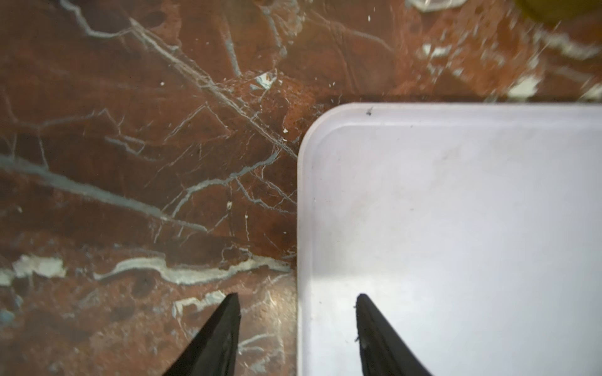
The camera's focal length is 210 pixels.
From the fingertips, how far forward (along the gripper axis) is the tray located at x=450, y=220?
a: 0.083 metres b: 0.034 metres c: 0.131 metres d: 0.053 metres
d
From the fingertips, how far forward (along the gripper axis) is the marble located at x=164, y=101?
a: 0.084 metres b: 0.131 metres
a
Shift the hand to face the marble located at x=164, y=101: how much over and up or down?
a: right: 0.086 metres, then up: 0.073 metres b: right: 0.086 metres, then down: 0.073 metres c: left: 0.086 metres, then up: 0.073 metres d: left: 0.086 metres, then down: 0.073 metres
c
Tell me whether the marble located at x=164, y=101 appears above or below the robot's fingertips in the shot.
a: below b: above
b
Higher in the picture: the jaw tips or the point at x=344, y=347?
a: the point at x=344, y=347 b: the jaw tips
b
